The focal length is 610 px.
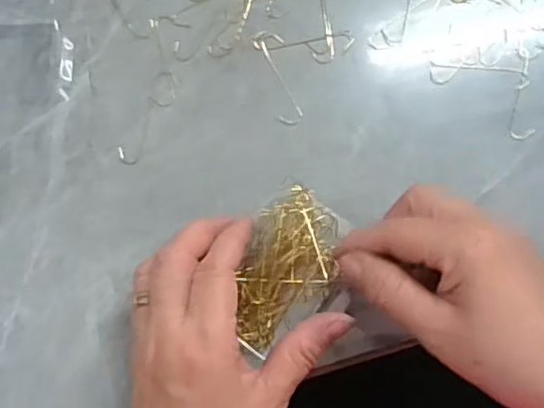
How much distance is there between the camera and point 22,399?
32.9 cm

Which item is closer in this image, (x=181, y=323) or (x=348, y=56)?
(x=181, y=323)

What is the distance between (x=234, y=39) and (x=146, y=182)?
0.11m

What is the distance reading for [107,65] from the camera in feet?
1.25

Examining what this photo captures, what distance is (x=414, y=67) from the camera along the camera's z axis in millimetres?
378

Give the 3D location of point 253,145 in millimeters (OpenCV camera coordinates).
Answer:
(-11, -36, 365)

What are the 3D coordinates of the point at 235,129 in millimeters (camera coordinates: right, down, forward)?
(-22, -46, 368)

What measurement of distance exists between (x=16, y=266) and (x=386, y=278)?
20.3 centimetres

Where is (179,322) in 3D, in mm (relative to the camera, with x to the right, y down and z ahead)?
(-41, 52, 282)

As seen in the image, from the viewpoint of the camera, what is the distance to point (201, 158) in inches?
14.32

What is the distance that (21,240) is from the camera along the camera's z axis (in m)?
0.35

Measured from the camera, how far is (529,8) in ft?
1.29

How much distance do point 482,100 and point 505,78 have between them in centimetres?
2.3

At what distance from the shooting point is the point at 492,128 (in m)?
0.37

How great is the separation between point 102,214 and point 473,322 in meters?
0.21

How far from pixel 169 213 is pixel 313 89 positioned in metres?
0.12

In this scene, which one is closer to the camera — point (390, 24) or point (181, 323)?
point (181, 323)

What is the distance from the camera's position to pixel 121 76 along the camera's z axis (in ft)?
1.24

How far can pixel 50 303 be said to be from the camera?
0.34 meters

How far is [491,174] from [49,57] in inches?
11.08

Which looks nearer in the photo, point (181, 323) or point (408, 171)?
point (181, 323)
